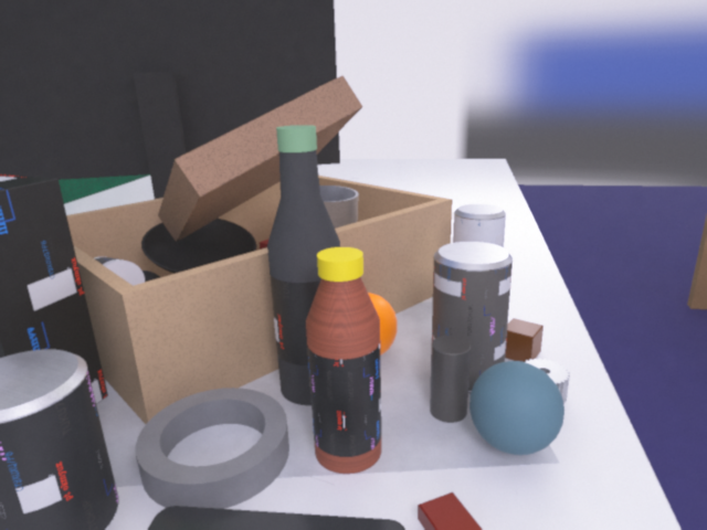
How far back from the lens is the bottle @ column 345, row 366, in inches? Format: JSON
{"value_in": 13.2}
Depth-wise, how much farther is the surface at column 450, row 219 than the box @ column 248, row 158, in inches? Format: JSON
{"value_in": 5.5}
How far does the camera sit from the can @ column 473, row 300, in inches? Format: JSON
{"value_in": 16.5}
